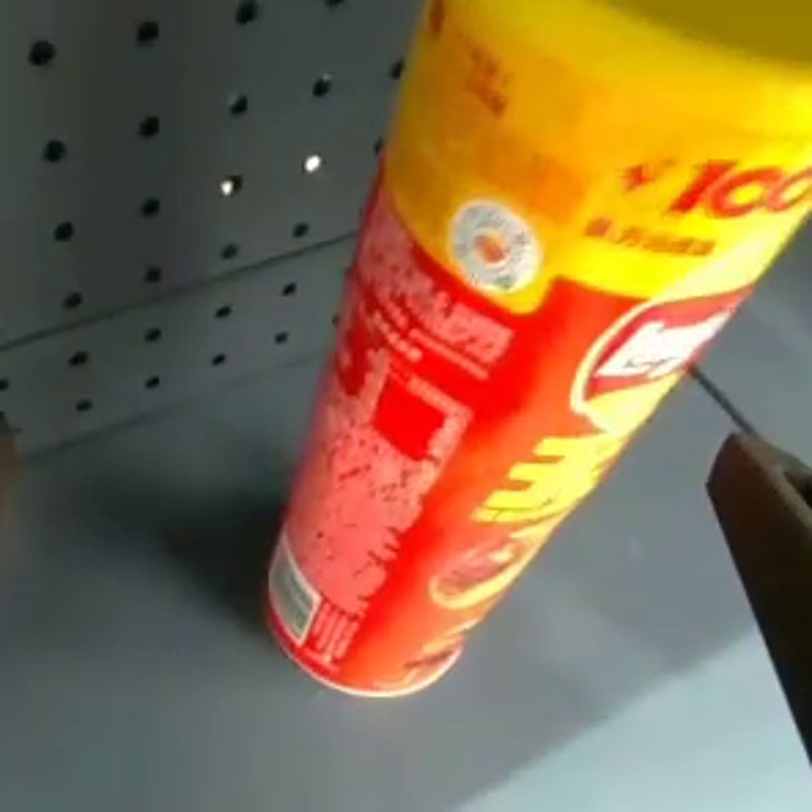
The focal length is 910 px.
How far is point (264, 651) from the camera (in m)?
0.260
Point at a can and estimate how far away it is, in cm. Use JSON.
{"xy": [629, 135], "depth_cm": 10.8}
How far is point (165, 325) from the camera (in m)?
0.272
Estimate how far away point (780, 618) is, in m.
0.108
